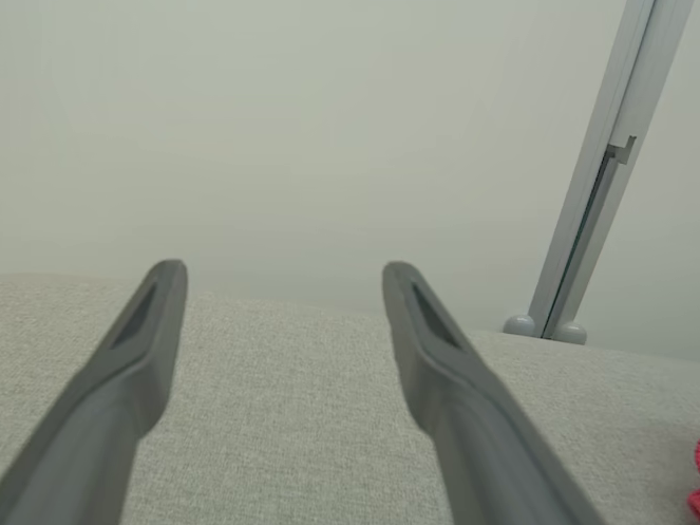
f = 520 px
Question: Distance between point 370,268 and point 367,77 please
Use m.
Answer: 0.258

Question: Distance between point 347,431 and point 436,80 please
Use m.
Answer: 0.466

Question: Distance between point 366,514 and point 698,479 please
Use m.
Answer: 0.196

